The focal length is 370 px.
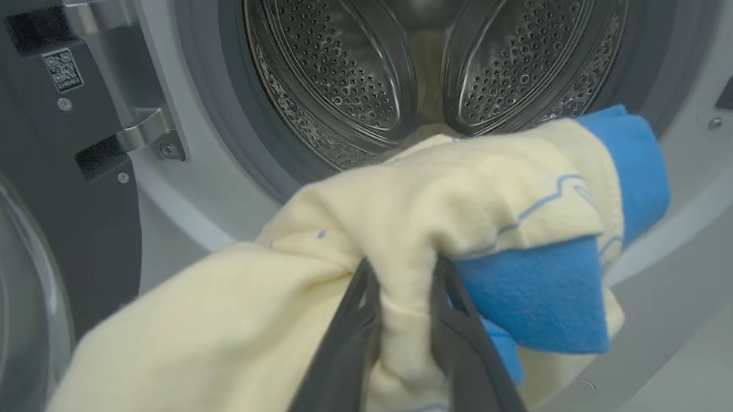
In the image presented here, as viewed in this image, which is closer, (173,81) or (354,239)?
(354,239)

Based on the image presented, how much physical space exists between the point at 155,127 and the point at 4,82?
0.289 ft

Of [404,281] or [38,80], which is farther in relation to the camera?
[38,80]

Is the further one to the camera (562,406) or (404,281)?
(562,406)

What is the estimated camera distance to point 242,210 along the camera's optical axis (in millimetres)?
317

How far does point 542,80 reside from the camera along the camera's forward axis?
55.6cm

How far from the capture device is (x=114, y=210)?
0.817ft

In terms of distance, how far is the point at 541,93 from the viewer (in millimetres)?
555

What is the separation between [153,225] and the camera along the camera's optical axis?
0.317 metres

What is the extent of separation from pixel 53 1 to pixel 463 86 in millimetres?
502

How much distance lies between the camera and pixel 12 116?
0.601 ft

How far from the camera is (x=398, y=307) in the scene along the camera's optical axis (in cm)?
9.1

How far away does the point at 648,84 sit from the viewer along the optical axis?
22.6cm

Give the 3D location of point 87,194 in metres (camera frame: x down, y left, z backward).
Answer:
(-0.007, 0.160, -0.228)

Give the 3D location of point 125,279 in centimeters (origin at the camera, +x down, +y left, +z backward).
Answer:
(5.0, 16.4, -26.7)

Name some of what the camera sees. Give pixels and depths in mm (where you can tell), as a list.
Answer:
- steel drum (437, 40): 552 mm
- clothes (407, 206)

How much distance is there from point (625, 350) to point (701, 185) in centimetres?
21.1

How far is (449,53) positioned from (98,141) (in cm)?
47.5
